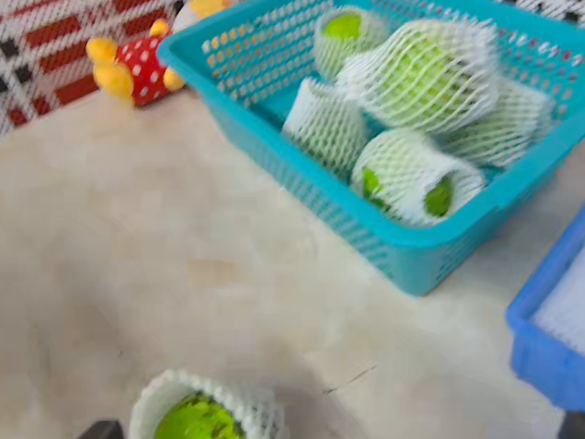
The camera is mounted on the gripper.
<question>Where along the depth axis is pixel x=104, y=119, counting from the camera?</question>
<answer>About 590 mm.</answer>
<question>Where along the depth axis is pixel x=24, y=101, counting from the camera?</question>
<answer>About 652 mm.</answer>
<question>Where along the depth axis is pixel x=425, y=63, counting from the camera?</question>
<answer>About 331 mm.</answer>
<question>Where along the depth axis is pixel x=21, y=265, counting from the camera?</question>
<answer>About 448 mm.</answer>
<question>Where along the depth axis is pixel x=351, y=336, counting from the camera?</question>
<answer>About 344 mm.</answer>
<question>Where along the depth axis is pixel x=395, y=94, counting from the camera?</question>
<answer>About 348 mm.</answer>
